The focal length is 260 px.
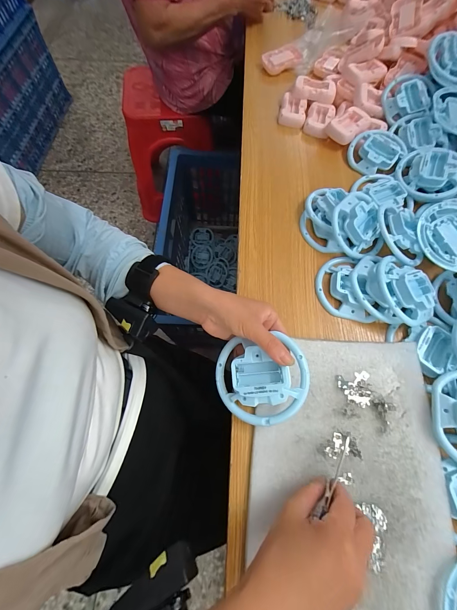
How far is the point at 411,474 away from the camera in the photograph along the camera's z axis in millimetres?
298

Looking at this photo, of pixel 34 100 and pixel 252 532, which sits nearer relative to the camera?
pixel 252 532

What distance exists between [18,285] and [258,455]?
28.3cm

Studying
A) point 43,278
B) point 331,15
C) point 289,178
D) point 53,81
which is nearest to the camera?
point 43,278

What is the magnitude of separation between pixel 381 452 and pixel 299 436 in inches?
3.68

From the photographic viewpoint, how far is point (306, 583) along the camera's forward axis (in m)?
0.207

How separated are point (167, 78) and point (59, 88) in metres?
1.102

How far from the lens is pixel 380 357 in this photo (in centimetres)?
34.1

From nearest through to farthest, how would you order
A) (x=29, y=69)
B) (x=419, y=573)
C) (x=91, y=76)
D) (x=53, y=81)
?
(x=419, y=573)
(x=29, y=69)
(x=53, y=81)
(x=91, y=76)

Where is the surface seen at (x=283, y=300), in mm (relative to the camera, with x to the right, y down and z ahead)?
(80, -9, 375)

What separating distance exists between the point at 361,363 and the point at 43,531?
13.36 inches

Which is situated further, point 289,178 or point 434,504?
point 289,178

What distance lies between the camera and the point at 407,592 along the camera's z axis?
0.270 m

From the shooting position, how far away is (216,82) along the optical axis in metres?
0.733

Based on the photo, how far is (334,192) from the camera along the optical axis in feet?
1.332

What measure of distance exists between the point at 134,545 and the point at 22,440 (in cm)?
28.5

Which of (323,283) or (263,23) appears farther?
(263,23)

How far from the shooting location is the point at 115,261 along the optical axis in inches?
12.53

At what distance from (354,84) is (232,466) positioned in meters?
0.692

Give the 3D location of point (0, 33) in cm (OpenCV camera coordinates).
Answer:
(-92.0, -110.5, 98.8)

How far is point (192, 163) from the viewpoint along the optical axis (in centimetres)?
90.4

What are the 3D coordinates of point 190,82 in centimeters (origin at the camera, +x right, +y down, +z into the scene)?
(-11.0, -66.7, 73.0)

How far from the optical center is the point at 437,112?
43.3 cm
